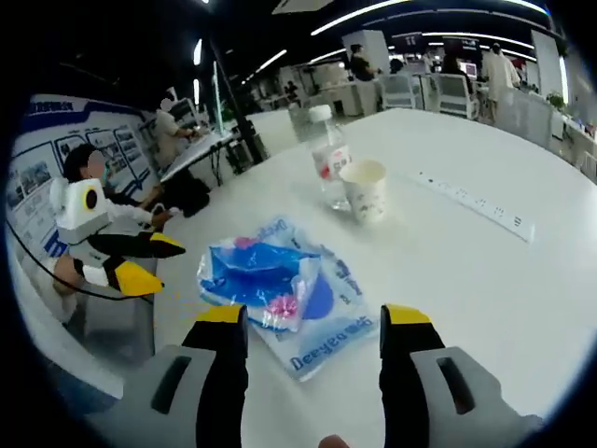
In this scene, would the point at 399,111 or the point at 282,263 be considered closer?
the point at 282,263

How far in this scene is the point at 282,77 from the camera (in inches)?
165.94

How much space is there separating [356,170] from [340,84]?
4498mm

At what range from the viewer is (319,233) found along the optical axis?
318 mm

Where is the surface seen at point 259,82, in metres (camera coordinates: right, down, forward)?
(-1.299, -3.571, 4.204)

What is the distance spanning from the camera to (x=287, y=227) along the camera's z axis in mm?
285

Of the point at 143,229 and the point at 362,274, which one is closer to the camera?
the point at 362,274

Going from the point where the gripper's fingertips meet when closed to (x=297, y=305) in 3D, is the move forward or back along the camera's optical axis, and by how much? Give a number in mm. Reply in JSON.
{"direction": "forward", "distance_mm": 48}

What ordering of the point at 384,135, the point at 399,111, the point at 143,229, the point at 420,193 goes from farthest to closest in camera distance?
1. the point at 143,229
2. the point at 399,111
3. the point at 384,135
4. the point at 420,193

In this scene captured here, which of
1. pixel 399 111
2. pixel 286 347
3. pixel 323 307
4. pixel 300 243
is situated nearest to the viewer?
pixel 286 347

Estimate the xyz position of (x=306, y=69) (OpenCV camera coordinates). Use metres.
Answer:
(-0.072, -3.882, 4.103)

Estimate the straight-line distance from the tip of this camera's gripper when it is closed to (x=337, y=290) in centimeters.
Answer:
9.1

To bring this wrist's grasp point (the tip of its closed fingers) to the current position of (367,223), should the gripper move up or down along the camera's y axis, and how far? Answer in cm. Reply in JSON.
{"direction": "up", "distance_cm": 4.7}

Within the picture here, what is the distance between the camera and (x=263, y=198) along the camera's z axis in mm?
462

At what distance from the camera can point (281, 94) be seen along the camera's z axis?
450.0cm

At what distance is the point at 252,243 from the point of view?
0.858ft

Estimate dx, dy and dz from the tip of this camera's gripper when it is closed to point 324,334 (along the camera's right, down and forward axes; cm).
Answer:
(0.3, 5.8, 4.2)

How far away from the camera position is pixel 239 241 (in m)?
0.26

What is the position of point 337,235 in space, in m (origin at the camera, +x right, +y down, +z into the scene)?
(0.043, 0.027, 0.304)

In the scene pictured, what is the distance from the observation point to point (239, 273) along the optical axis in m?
0.21

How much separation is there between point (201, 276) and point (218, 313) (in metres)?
0.15

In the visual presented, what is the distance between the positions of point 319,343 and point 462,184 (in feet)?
1.24

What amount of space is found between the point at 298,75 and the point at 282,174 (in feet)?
16.94

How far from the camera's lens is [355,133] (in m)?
0.66

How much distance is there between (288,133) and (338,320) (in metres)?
2.13

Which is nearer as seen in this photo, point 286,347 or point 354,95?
point 286,347

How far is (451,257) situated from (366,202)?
0.14m
